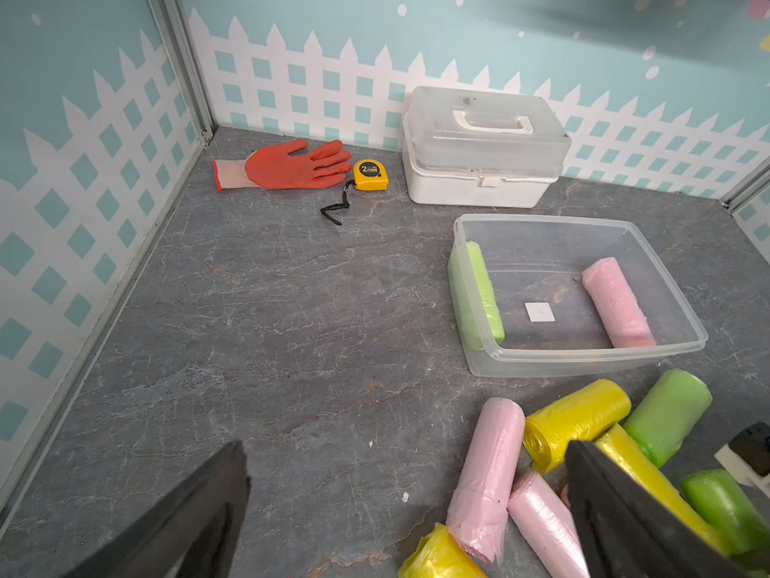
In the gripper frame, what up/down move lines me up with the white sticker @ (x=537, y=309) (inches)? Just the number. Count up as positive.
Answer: -6.6
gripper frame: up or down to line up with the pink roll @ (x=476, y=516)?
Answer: down
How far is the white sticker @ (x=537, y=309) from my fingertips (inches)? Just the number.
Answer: 17.2
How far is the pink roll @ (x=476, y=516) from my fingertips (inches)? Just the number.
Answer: 9.9
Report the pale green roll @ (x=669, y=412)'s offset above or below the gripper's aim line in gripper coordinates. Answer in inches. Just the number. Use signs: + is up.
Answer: -8.6
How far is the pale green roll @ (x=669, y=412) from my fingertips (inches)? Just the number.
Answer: 17.4
